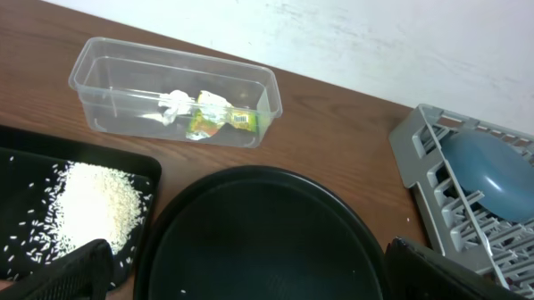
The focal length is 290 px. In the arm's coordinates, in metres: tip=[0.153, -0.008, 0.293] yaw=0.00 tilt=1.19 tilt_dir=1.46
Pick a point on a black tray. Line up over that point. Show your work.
Black tray: pixel (261, 245)
Spot straight below the gripper: below the image
Offset right in the image ~ 0.105 m
Offset up in the image ~ 0.137 m
Image right, in the arm's axes = (cos(yaw), sin(yaw)) = (cos(0.00), sin(0.00)) = (1.000, 0.000)
Image up, in the arm's axes = (-sin(yaw), cos(yaw)) = (0.000, 1.000)
Move = offset right * image right + offset up * image up = 0.105 * (1.000, 0.000) + 0.137 * (0.000, 1.000) = (0.105, 0.137) m
Goal = tip + move = (0.153, -0.008) + (0.105, 0.137) = (0.258, 0.129) m
Length of the move = sqrt(0.105**2 + 0.137**2) = 0.173 m
Lined up already (within 0.02 m)? 0.173 >= 0.02, so no
